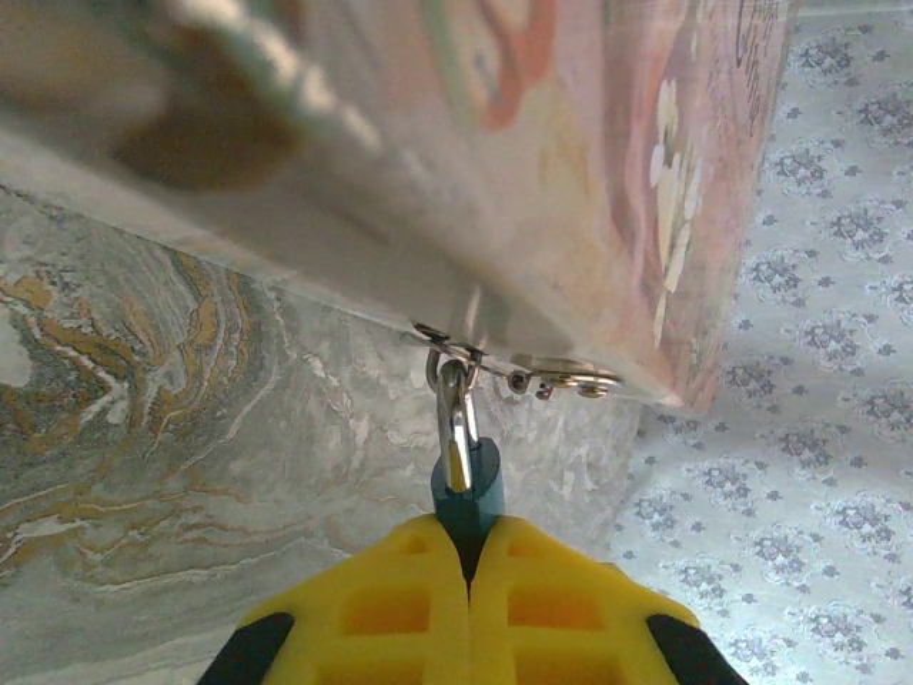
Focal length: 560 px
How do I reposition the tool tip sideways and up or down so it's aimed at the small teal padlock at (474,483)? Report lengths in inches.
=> 0.0 in to the right, 0.5 in up.
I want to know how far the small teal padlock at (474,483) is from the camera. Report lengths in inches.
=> 3.6 in.
